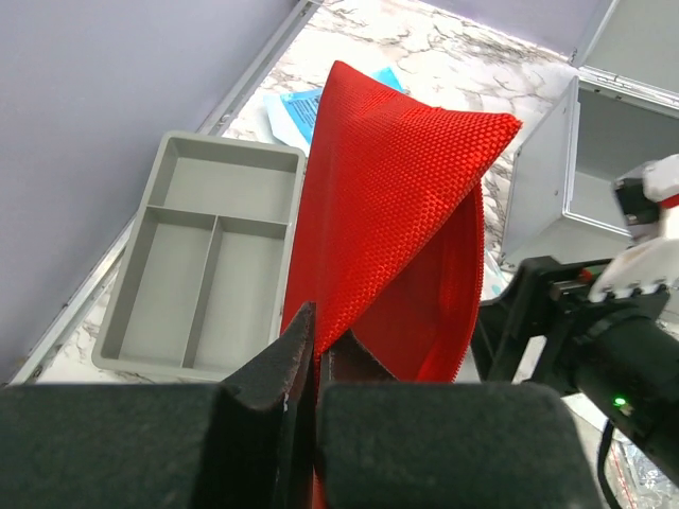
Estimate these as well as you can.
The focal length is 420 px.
Question: What is the range offset of the spot at pixel (12, 120) behind the spot at pixel (376, 286)? Reply in plain English.
Answer: 18.1 cm, approximately.

Question: Quick one: depth of the spot at pixel (398, 52)? Reply in plain English.
Answer: Close to 53.7 cm.

Question: distance from camera to the spot at pixel (170, 221)? Reply in plain English.
Answer: 40.9 cm.

Question: how far away is the spot at pixel (511, 338) from the camera in this shot
Reply in plain English.
Answer: Around 26.2 cm.

Question: Please give distance of the spot at pixel (12, 120) from the spot at pixel (511, 338). Reply in plain English.
Answer: ~36.2 cm

